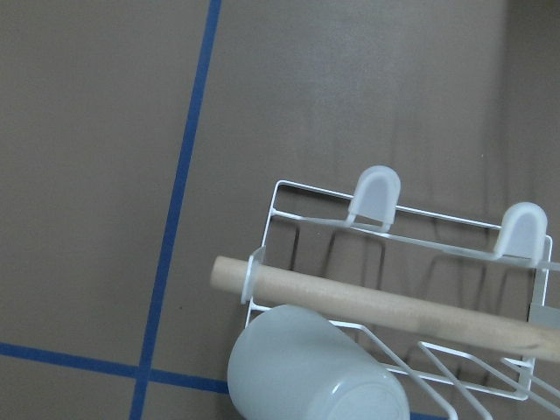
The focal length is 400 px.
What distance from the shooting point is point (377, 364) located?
191 mm

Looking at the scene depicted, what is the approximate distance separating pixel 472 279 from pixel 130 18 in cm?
36.7

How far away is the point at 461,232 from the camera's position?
1.107 feet

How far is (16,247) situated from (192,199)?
6.01 inches

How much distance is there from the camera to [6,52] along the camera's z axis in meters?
0.351

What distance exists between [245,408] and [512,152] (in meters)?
0.295

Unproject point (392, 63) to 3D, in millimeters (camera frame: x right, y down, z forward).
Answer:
(97, -126, 351)

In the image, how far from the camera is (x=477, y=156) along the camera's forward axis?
0.344m

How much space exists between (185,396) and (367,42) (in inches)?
13.17

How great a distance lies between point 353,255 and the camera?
13.20 inches

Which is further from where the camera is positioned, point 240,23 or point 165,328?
point 240,23

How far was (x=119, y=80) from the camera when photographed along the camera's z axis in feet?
1.145

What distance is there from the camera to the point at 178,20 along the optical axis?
35.4cm

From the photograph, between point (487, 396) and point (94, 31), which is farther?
point (94, 31)

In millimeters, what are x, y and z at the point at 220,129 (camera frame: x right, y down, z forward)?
(-52, -68, 346)

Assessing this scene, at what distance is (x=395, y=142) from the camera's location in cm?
34.5

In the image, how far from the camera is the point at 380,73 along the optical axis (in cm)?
35.0

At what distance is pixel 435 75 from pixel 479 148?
0.073 metres

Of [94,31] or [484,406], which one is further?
[94,31]

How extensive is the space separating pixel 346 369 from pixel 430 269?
0.597 feet

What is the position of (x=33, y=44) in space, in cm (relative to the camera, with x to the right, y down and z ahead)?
(-21.6, -14.4, 35.2)
